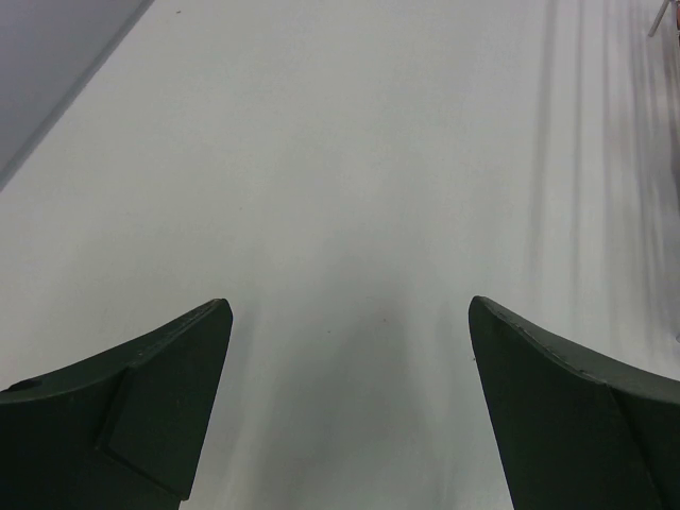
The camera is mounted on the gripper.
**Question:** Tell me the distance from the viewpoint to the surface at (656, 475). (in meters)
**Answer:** approximately 0.06 meters

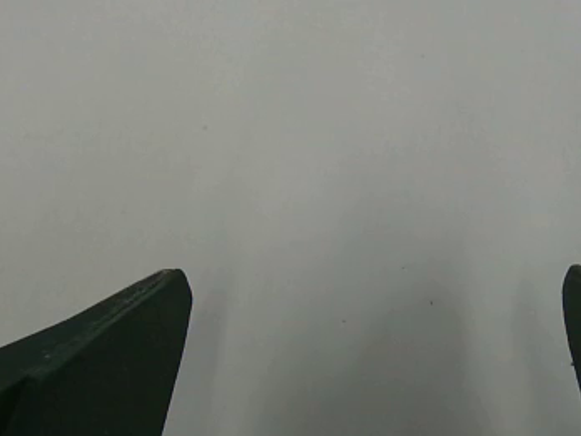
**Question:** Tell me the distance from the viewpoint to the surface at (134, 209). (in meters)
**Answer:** approximately 0.22 meters

